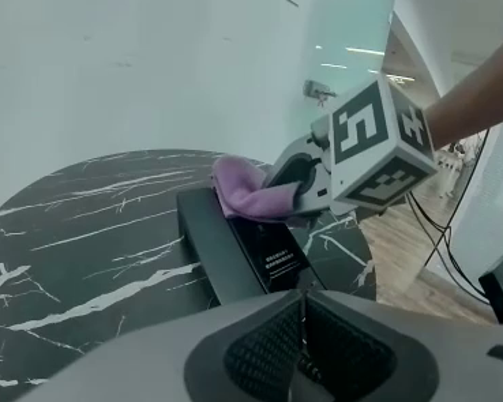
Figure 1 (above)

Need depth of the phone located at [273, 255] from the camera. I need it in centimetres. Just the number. 23.8
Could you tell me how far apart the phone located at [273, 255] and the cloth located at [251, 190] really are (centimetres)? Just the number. 8.3
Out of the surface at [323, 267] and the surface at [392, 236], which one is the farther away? surface at [392, 236]
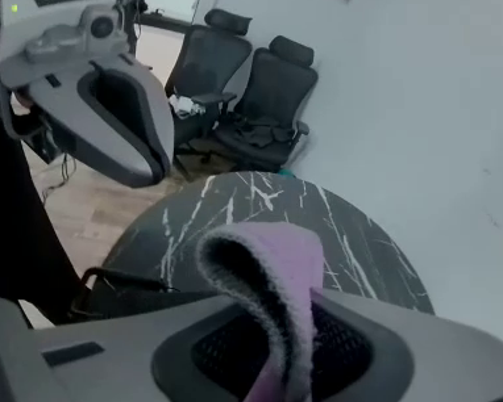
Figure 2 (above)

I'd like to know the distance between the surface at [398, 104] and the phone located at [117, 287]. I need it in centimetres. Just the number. 102.7
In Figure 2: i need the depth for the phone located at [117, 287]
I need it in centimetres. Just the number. 27.5
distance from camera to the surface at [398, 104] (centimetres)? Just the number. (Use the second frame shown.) 63.2
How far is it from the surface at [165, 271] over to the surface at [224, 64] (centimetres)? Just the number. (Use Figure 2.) 129.9
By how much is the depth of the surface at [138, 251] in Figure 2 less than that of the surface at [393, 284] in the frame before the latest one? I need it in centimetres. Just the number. 68.0
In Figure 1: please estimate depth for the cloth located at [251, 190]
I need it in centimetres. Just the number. 25.4
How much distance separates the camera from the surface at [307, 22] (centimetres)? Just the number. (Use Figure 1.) 78.7
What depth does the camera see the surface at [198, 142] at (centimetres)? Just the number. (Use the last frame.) 142.1
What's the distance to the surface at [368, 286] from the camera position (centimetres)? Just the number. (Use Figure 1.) 26.3
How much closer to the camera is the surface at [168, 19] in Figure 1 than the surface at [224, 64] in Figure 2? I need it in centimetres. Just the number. 60.5
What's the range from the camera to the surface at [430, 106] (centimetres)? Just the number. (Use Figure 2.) 49.4
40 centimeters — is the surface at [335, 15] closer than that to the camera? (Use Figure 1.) no
